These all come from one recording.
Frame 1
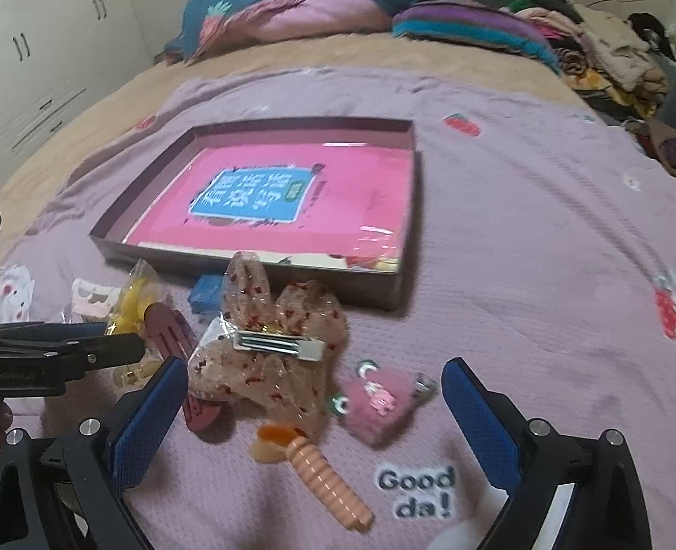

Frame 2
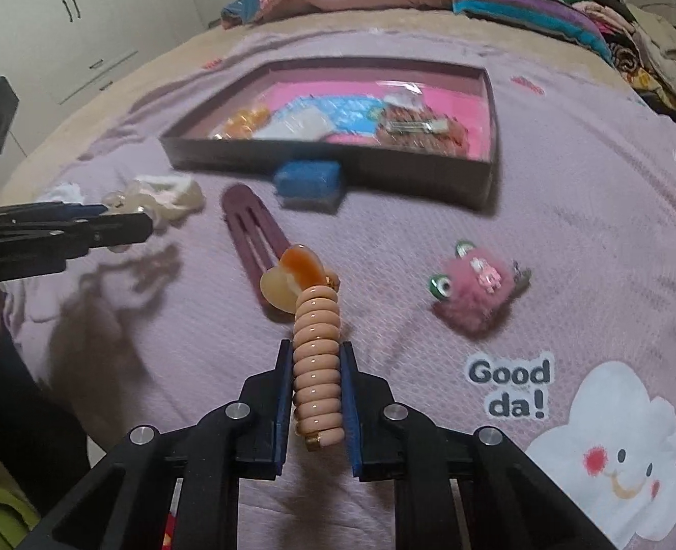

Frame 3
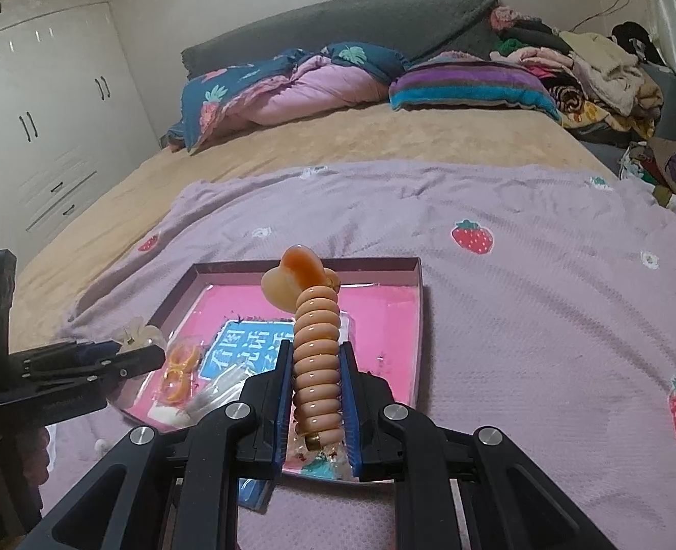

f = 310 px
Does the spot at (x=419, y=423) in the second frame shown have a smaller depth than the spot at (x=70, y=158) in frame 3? Yep.
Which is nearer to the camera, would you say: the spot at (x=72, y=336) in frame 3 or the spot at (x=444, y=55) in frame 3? The spot at (x=72, y=336) in frame 3.
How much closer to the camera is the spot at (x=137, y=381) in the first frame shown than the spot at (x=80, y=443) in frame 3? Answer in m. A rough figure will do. 0.06 m.
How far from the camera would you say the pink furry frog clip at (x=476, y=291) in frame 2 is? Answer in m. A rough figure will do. Approx. 0.14 m.
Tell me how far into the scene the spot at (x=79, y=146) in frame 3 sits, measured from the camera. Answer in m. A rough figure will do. Approx. 1.61 m.
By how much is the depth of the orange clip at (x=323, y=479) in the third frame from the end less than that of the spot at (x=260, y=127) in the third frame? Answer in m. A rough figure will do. 1.09 m.
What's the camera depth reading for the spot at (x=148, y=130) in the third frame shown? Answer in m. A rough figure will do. Approx. 2.27 m.
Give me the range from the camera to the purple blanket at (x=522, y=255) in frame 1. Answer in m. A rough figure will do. Approx. 0.23 m.
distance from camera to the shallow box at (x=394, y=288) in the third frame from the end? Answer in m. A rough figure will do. Approx. 0.19 m.
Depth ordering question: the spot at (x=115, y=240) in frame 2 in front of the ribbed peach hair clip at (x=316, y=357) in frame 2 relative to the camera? Nope.
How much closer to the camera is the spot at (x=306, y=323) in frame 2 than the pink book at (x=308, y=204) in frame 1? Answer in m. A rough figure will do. 0.17 m.
